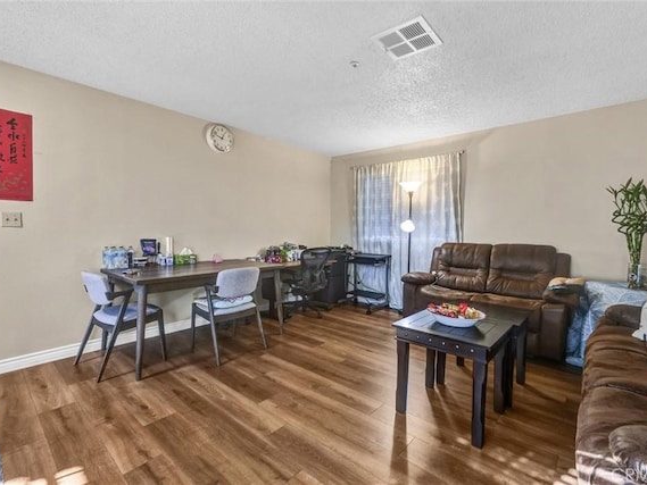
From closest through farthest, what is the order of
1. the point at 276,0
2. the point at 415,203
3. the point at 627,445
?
the point at 627,445, the point at 276,0, the point at 415,203

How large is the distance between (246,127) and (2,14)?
89.6 inches

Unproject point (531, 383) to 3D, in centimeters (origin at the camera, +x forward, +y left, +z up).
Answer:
(242, -158, -107)

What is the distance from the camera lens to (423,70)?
2.47 metres

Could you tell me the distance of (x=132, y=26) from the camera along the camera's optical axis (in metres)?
1.93

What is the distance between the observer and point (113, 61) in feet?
7.70

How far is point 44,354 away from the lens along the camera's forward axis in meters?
2.60

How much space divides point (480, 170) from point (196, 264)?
11.8ft

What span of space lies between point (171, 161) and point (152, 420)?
252 cm

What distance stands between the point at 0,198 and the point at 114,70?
4.34ft

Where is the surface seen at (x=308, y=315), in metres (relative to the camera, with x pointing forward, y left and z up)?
(4.18, 0.20, -0.97)

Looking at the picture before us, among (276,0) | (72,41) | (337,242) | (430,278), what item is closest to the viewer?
(276,0)

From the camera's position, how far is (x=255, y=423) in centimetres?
189

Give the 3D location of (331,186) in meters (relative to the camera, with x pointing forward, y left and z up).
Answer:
(5.51, -0.13, 0.98)

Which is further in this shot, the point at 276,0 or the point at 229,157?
the point at 229,157

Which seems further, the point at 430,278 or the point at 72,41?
the point at 430,278

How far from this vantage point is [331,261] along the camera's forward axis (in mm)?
4280

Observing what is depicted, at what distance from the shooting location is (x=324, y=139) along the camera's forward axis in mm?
4372

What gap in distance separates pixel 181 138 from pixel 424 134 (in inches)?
117

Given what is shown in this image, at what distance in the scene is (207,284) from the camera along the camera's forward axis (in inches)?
112

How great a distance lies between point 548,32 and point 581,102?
61.8 inches

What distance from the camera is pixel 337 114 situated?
11.2ft

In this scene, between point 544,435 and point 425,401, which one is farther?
point 425,401
